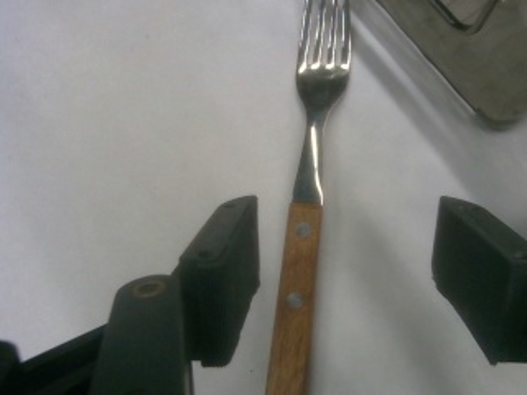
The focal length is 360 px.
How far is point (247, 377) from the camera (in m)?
0.145
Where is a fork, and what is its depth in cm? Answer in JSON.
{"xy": [325, 37], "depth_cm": 16.5}
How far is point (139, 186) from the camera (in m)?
0.160
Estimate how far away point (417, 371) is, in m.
0.141
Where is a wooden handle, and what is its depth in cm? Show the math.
Location: (292, 310)
Opposite edges: (279, 298), (313, 301)
Apparent span = √((313 - 279)² + (301 - 298)²) = 34 px
True span ≈ 1.3 cm
Distance from the camera = focal length · true span / apparent span = 360 · 1.3 / 34 = 13.8 cm
